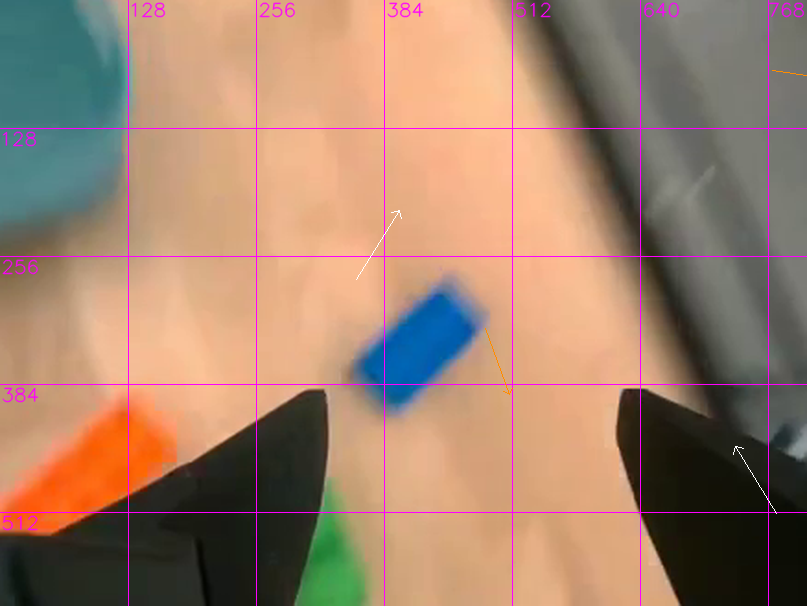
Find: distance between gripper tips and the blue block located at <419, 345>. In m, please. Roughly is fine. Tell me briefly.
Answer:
Looks like 0.18 m.
